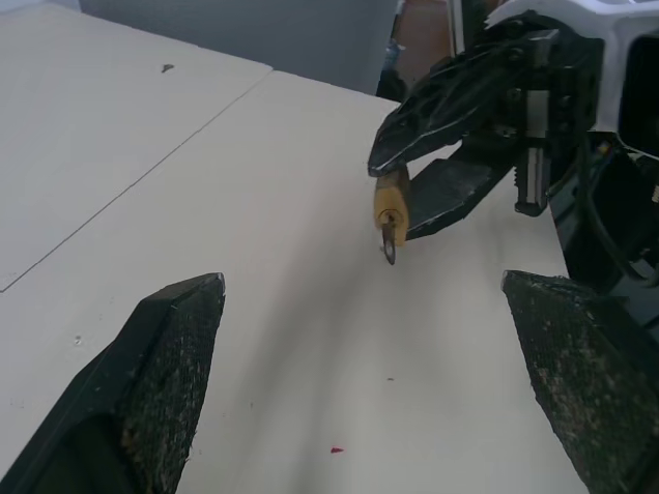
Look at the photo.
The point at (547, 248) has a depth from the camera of 366 mm.
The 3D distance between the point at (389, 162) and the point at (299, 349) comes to 149 mm.
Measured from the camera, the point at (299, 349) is 247 mm away.
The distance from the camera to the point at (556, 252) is 364 mm.
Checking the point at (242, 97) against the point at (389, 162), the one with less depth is the point at (389, 162).
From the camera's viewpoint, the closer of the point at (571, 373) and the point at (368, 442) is the point at (571, 373).
